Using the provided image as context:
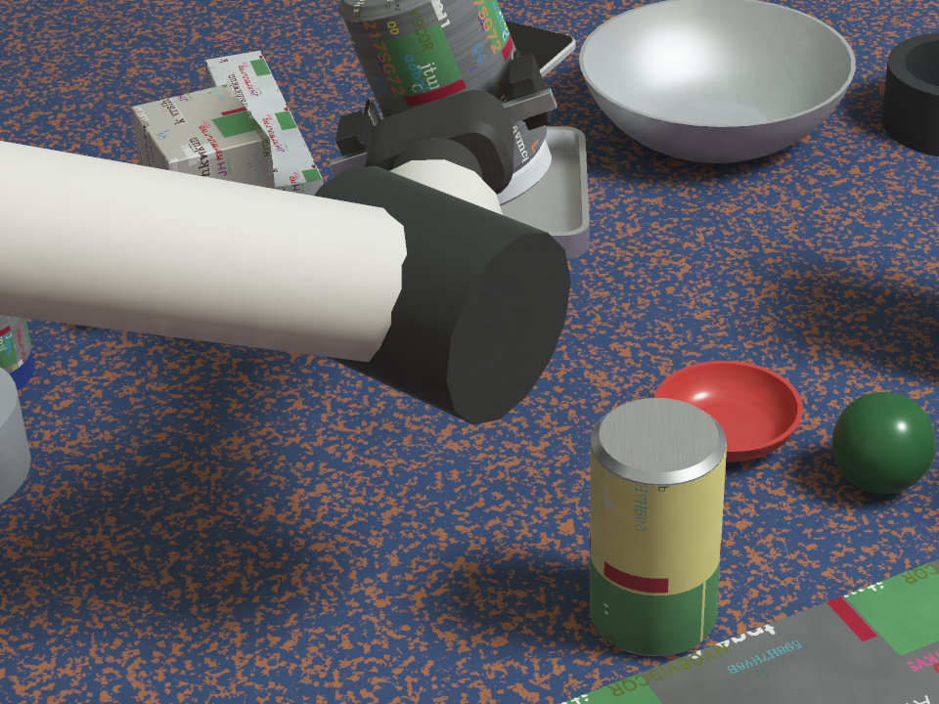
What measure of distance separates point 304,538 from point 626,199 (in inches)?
15.61

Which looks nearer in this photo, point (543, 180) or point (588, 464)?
point (588, 464)

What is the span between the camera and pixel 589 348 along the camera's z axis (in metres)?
1.235

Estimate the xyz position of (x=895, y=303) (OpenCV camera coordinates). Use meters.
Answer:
(0.270, -0.031, 1.264)

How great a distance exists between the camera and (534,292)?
93.8cm

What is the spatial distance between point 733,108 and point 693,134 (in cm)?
13.3

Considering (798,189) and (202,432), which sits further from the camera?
(798,189)

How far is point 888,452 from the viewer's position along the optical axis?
107.9 centimetres

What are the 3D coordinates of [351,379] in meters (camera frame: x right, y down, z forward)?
(-0.072, 0.017, 1.217)

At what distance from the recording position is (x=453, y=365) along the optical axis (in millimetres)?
902

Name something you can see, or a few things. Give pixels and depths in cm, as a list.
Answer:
- ball [883,442]: 107.9 cm

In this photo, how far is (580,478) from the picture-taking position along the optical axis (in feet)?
3.722

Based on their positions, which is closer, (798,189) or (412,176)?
(412,176)

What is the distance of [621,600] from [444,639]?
9.9cm

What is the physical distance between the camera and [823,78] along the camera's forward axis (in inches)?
56.60

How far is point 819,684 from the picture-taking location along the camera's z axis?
96.6 centimetres

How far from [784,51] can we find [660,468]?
0.609m

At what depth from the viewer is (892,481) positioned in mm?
1087
